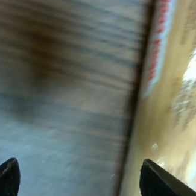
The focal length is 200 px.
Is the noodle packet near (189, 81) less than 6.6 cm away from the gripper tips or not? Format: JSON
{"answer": false}
